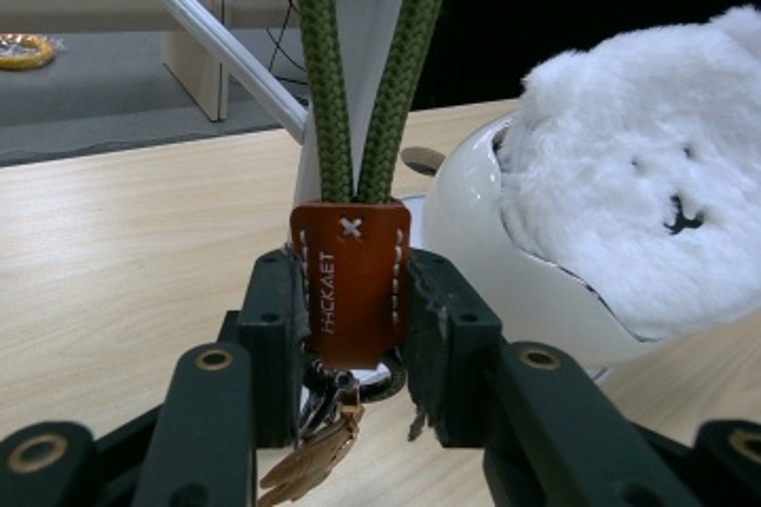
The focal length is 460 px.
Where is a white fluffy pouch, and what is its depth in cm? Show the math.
Position in the image: (630, 151)
Edges: (630, 32), (630, 330)
Size in the image = 330 − 32 = 298 px
True size ≈ 12.2 cm
Distance = focal length × true size ÷ size in the image = 460 × 12.2 ÷ 298 = 18.8 cm
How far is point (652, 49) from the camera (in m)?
0.185
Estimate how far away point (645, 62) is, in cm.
18.3
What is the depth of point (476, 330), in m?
0.075
